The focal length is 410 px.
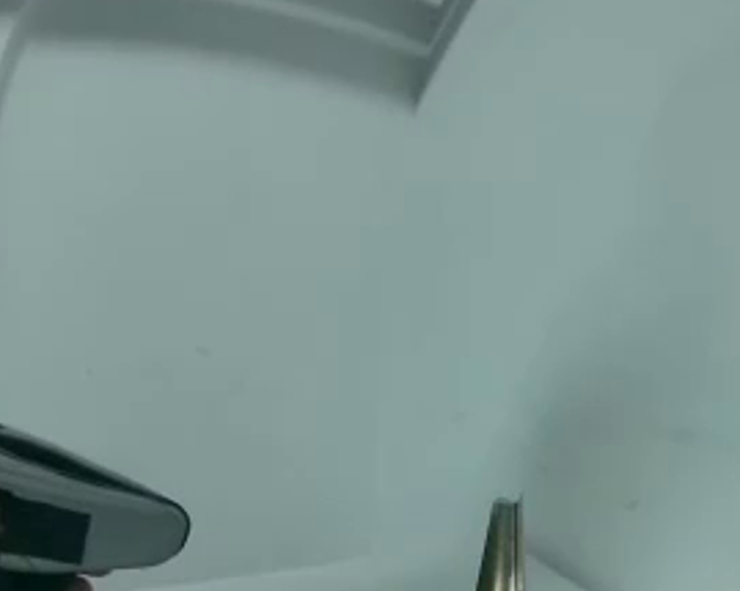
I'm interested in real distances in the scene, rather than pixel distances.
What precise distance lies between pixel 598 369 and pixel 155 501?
1.271 feet

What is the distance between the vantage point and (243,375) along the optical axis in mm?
953

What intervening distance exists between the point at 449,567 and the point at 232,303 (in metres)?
0.739

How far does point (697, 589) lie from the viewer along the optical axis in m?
0.205

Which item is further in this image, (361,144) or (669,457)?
(361,144)

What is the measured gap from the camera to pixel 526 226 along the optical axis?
1.802 feet

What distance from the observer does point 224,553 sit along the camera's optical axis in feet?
2.974

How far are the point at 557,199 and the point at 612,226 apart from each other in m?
0.109

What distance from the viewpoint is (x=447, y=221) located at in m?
0.785

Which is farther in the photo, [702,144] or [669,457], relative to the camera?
[702,144]

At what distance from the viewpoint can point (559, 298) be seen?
0.458 meters

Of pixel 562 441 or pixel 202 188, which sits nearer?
pixel 562 441

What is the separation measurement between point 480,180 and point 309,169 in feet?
1.500

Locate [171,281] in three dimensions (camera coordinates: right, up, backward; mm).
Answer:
(-416, 43, -938)

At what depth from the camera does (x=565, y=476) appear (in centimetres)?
38.7

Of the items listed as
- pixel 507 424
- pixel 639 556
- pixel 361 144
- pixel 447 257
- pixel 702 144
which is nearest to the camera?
pixel 639 556

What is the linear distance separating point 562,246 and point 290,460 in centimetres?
77.6

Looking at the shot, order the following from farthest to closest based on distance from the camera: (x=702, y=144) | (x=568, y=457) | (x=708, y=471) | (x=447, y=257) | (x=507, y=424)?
(x=447, y=257) > (x=507, y=424) > (x=568, y=457) > (x=702, y=144) > (x=708, y=471)

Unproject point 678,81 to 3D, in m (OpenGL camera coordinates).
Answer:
(0.278, 0.244, -0.349)

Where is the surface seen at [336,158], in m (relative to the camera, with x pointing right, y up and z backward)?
(-0.083, 0.314, -1.036)

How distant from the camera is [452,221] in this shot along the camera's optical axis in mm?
762

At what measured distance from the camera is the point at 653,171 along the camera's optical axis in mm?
361

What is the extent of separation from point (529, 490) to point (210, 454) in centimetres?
74.5
